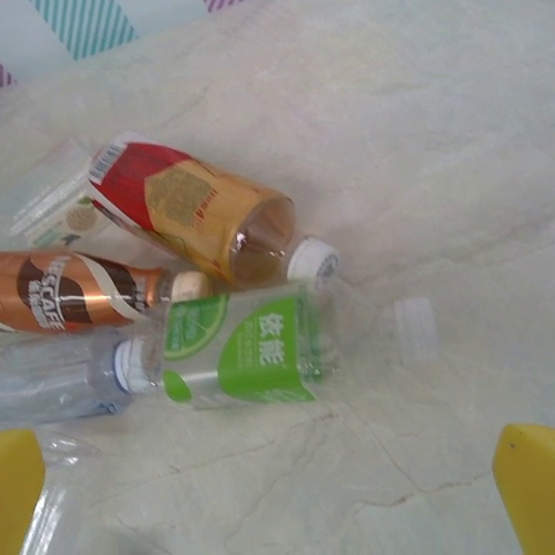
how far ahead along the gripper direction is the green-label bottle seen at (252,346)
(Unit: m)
0.117 m
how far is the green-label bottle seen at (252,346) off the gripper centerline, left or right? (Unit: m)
0.005 m left
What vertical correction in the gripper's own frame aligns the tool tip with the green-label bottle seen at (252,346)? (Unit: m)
0.055 m down
